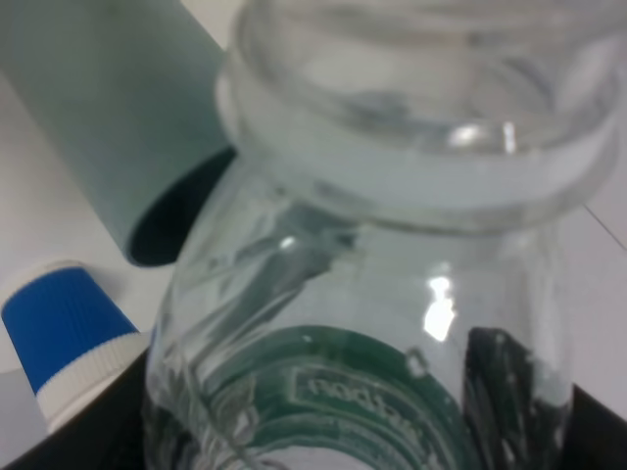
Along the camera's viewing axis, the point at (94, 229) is 0.396 meters out.
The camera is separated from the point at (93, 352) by 0.385 meters.
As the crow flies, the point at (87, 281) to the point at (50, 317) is 0.037 meters.
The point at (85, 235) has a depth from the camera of 0.397 meters.
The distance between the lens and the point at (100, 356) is 0.385 meters.
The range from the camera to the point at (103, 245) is 0.415 meters.
